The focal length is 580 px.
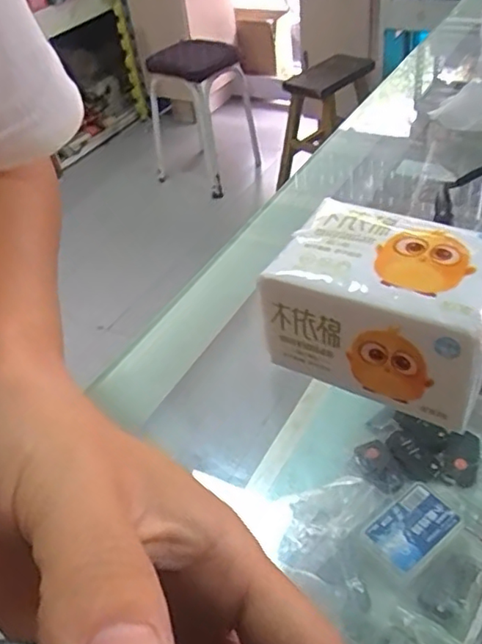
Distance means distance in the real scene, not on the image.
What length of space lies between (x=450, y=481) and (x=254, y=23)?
249.8 cm

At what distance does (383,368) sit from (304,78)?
185.5 cm

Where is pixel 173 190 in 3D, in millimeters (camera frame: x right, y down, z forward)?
(-273, -538, 2406)

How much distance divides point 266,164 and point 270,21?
2.251ft

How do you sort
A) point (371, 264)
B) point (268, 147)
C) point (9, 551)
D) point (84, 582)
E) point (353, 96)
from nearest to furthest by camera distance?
1. point (84, 582)
2. point (9, 551)
3. point (371, 264)
4. point (353, 96)
5. point (268, 147)

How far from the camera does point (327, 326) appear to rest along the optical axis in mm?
299

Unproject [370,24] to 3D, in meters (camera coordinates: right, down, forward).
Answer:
(0.443, -1.009, 1.958)

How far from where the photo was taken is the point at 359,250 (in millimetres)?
299

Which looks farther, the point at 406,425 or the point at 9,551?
the point at 406,425

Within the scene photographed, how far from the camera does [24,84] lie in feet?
0.77

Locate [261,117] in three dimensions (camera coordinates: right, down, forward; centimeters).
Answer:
(8.7, -82.8, 236.4)

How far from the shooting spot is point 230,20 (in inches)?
95.14

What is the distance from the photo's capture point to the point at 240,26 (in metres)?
2.64

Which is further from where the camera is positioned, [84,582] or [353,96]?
[353,96]

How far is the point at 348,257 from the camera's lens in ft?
0.97

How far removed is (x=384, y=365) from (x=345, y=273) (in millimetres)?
51

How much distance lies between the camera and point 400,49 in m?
2.02

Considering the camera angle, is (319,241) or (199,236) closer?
(319,241)

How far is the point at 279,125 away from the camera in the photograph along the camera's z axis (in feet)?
7.50

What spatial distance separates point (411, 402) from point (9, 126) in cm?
22.6

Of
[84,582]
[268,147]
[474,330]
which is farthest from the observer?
[268,147]

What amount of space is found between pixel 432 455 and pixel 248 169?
1893 millimetres

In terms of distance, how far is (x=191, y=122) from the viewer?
2408mm
